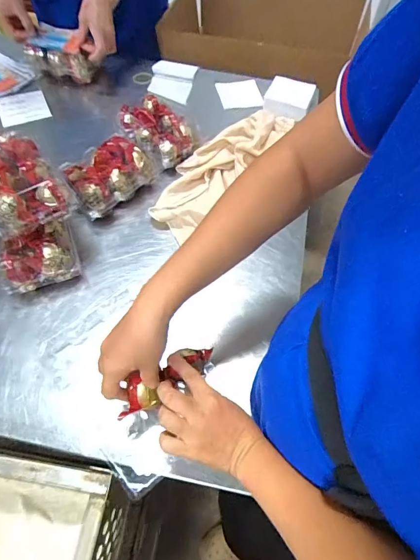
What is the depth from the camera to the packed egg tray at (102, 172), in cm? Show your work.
Edges: (76, 197), (148, 155)
Real size across the view ≈ 15.1 cm
Apparent size = √((148 − 76)² + (197 − 155)²) = 83 px
Focal length ≈ 360 px
Distance = focal length × real size ÷ apparent size = 360 × 15.1 ÷ 83 = 65.5 cm
